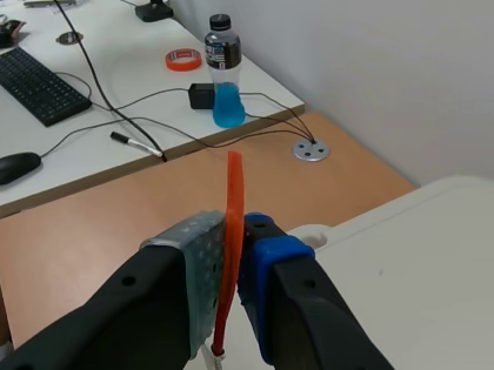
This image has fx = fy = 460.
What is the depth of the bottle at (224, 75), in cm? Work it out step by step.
Physical size ~ 22.8 cm
Endpoints: (221, 14), (228, 126)
Size in the image = sqrt((228 - 221)**2 + (126 - 14)**2) = 112 px
Distance from the camera = focal length * physical size / size in the image = 460 * 22.8 / 112 = 93.6 cm
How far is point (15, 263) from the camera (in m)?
0.733
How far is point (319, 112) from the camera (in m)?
1.048
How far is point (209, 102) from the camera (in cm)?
101.8
